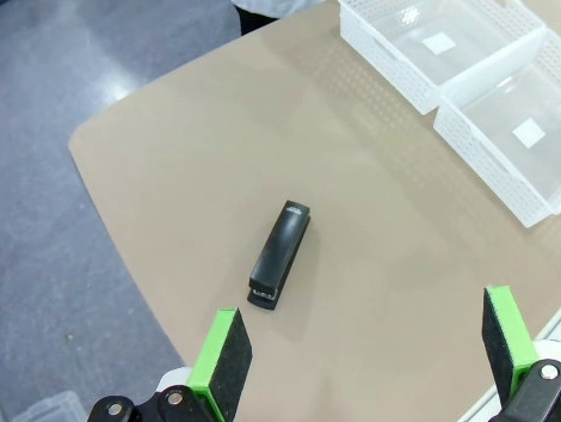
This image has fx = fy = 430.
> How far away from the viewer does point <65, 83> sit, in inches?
71.0 inches
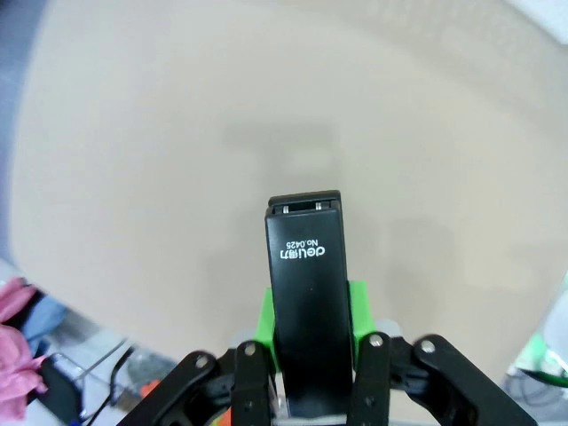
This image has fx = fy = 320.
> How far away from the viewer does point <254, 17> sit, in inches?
8.3 inches
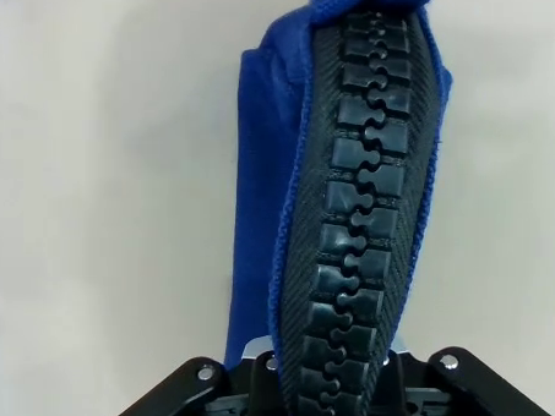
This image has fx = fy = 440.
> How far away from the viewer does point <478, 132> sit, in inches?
6.3 inches
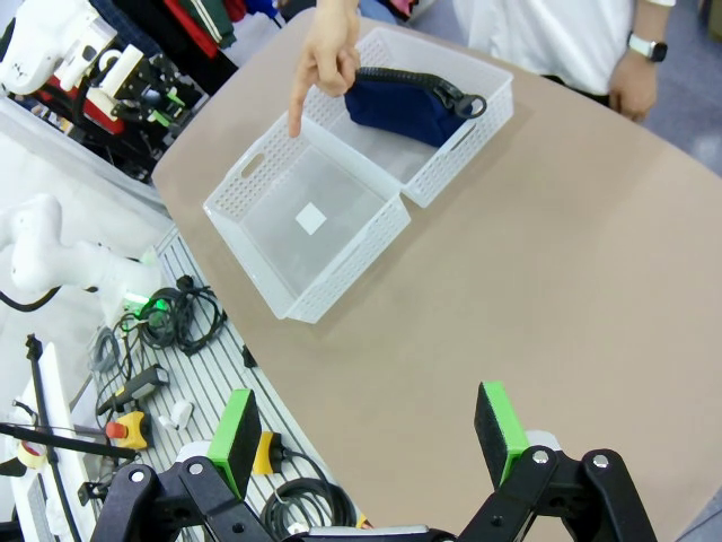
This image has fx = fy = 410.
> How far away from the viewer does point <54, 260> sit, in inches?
27.0 inches
